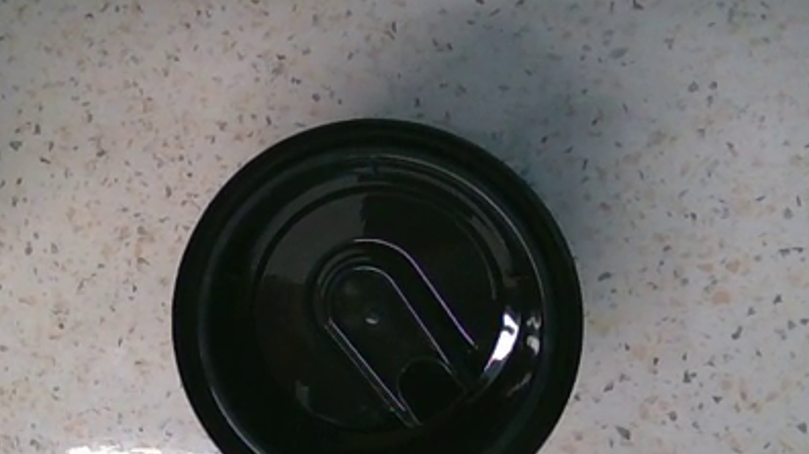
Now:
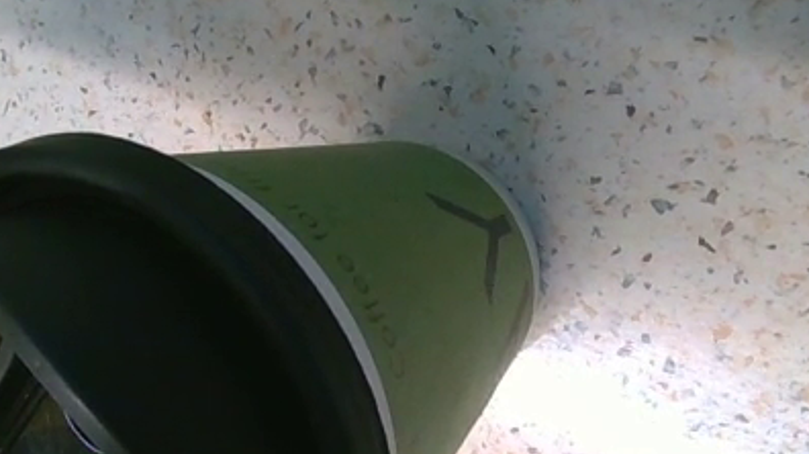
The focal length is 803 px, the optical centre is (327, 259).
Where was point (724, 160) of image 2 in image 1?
[35, 105]
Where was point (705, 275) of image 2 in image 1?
[50, 179]
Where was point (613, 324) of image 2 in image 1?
[17, 233]
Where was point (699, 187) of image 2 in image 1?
[30, 125]
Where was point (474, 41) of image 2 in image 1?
out of view
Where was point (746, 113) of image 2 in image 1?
[36, 73]
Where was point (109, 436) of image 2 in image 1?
out of view
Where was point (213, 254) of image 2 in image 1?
out of view
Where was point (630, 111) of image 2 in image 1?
out of view
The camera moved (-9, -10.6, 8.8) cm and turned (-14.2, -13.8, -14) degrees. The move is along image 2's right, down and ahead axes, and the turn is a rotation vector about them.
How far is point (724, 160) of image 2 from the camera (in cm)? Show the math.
In image 1: (35, 105)
Lens distortion: small
Without the rotation = (35, 105) rotated by (14.2, 13.8, 14) degrees = (294, -148)
Parallax in x = 294 - 724 = -430 px
Pixels from centre = 294 - 327 = -33 px
Depth = (focal length × move right - pixels from centre × move ahead) / parallax = (803 × (-9) - (-33) × 8.8) / (-430) = (-7227 - (-290.4)) / (-430) = -6936.6 / (-430) = 16.1 cm
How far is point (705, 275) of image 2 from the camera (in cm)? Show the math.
In image 1: (50, 179)
Lens distortion: small
Without the rotation = (50, 179) rotated by (14.2, 13.8, 14) degrees = (294, -65)
Parallax in x = 294 - 705 = -411 px
Pixels from centre = 294 - 327 = -33 px
Depth = (focal length × move right - pixels from centre × move ahead) / parallax = (803 × (-9) - (-33) × 8.8) / (-411) = (-7227 - (-290.4)) / (-411) = -6936.6 / (-411) = 16.9 cm
